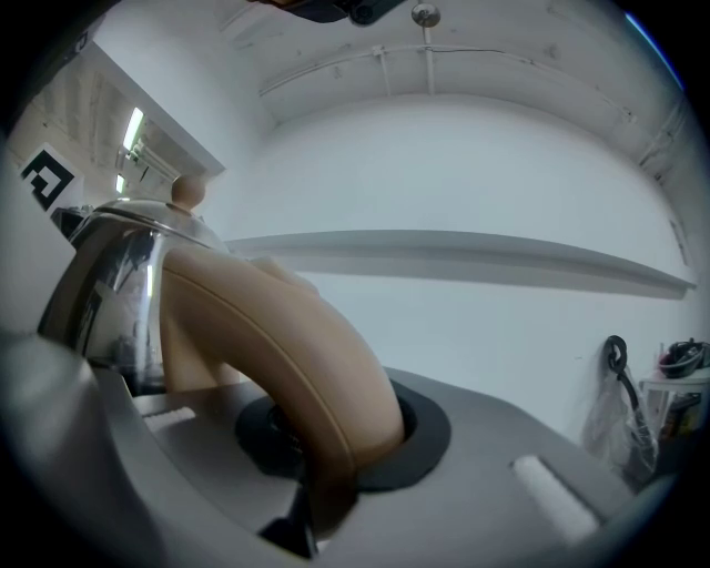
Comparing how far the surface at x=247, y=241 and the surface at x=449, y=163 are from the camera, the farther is the surface at x=247, y=241.
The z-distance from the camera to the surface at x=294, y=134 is 117.1 centimetres.
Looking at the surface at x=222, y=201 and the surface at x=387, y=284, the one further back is the surface at x=222, y=201.
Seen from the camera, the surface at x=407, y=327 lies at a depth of 69.7 centimetres.
